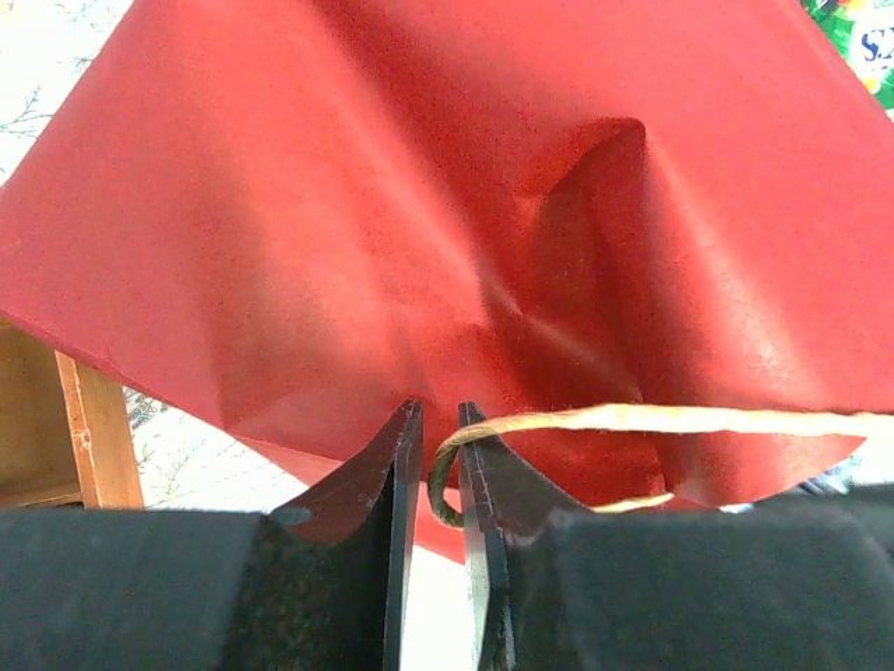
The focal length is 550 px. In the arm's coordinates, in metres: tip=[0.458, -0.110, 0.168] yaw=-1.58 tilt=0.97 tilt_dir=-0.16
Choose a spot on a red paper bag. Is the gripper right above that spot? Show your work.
Red paper bag: pixel (419, 210)
Going straight down, the gripper lands at: (429, 409)
Error right in the picture ≈ -0.005 m
Error up in the picture ≈ 0.057 m
Picture right, in the arm's axes = (cos(yaw), sin(yaw)) = (cos(-1.58), sin(-1.58)) = (-0.009, -1.000)
Picture up, in the arm's axes = (-sin(yaw), cos(yaw)) = (1.000, -0.009)
Move = error right · picture right + error up · picture up = -0.005 · (-0.009, -1.000) + 0.057 · (1.000, -0.009) = (0.057, 0.004) m
Target = tip + move = (0.458, -0.110) + (0.057, 0.004) = (0.515, -0.106) m
Distance to move = √(0.057² + 0.004²) = 0.057 m
Lined up (within 0.02 m)? 0.057 ≥ 0.02, so no
